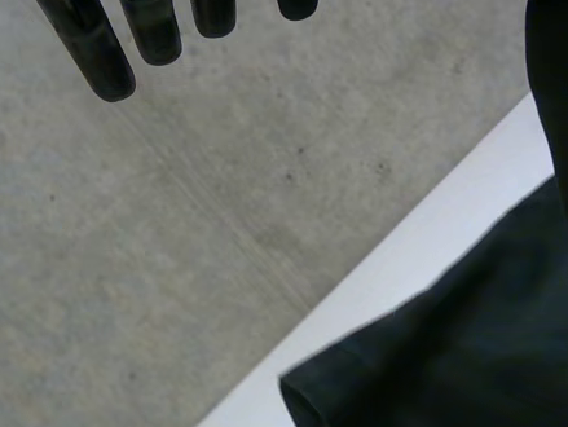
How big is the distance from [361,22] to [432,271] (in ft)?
1.314

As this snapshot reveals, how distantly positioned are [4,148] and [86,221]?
0.398 ft

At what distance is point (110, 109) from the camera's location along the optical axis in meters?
0.626

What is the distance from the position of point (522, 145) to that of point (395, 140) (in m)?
0.177

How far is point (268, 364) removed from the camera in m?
0.624

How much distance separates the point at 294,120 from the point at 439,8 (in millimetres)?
297

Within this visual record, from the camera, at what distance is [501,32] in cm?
78.0

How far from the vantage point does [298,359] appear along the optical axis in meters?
0.566

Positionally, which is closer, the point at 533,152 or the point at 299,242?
the point at 533,152

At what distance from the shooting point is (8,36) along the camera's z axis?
1.973ft

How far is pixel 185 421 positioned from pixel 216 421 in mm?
59

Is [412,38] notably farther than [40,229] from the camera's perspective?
Yes

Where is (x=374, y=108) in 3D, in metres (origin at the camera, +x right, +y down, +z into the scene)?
(0.129, -0.150, 0.715)

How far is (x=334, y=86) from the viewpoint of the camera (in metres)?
0.702

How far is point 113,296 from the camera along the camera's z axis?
2.012 feet

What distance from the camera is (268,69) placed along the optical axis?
67.9 cm

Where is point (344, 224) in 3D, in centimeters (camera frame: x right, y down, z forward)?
(8.4, 1.5, 69.3)

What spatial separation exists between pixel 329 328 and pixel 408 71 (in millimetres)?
395

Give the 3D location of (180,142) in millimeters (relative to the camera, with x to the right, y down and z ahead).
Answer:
(-129, -88, 644)

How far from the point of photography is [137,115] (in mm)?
633
